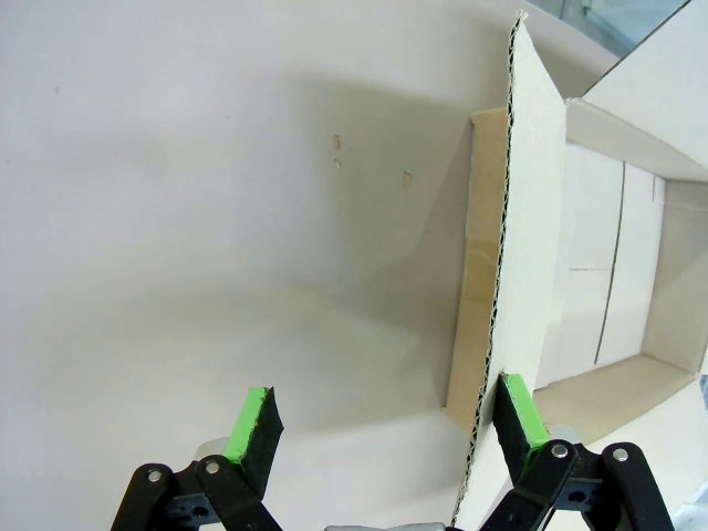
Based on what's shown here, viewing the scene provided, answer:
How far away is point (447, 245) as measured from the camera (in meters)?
0.307

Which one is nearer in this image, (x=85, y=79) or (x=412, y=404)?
(x=85, y=79)

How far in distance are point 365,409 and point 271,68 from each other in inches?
10.31

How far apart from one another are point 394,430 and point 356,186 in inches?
8.02

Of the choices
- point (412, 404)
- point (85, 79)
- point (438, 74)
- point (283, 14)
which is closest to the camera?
point (85, 79)

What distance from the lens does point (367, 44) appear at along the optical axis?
0.254 meters

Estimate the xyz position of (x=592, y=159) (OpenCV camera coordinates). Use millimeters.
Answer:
(245, -115, 352)

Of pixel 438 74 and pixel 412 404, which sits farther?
pixel 412 404

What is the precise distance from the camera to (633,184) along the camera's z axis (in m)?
0.388

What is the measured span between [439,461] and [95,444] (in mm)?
304

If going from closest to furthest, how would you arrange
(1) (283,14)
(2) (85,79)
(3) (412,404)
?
(2) (85,79) → (1) (283,14) → (3) (412,404)

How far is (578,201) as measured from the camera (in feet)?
1.156

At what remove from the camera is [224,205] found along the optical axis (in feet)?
0.794

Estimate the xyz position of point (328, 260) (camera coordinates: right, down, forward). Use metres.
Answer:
(-0.018, -0.007, 0.274)

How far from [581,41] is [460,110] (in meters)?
0.199

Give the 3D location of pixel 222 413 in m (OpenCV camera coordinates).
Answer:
(-0.094, 0.102, 0.266)

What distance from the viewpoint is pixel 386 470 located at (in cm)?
33.0

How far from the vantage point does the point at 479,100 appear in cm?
29.5

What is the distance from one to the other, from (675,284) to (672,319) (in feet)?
0.153

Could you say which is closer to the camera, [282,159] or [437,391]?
[282,159]

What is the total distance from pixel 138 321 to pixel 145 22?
0.195 m

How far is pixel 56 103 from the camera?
0.615ft

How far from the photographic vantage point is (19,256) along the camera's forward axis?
195mm
